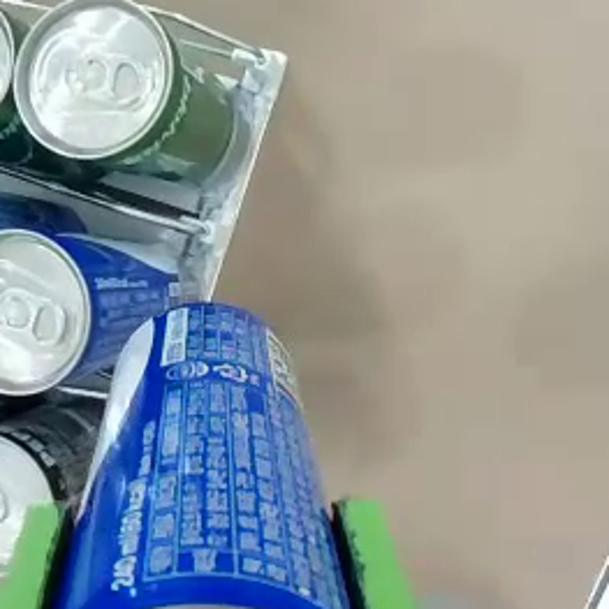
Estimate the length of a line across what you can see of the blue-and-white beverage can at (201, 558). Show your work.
Physical size ≈ 4.3 cm
Edge pixels: (63, 558), (339, 558)
Size in the image = 339 − 63 = 276 px
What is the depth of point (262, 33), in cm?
38.0
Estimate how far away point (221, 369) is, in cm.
16.9
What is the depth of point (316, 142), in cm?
37.6
